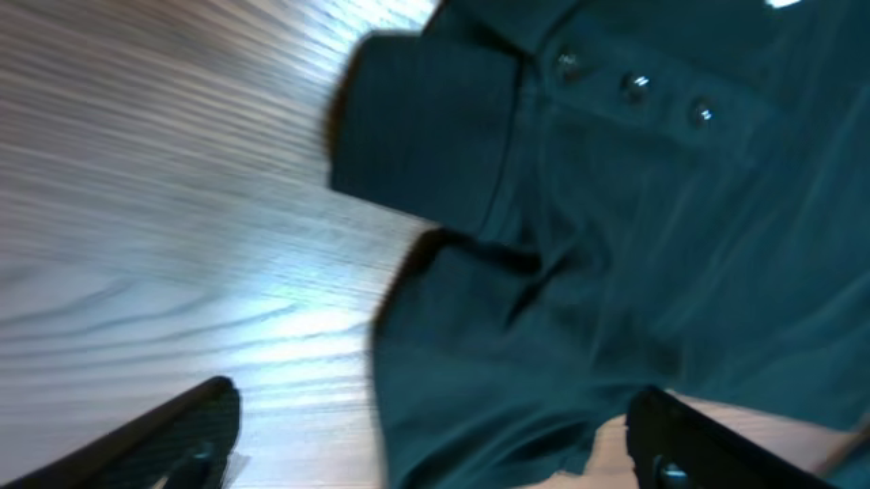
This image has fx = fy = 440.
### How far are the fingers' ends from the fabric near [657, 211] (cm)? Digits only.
17.7

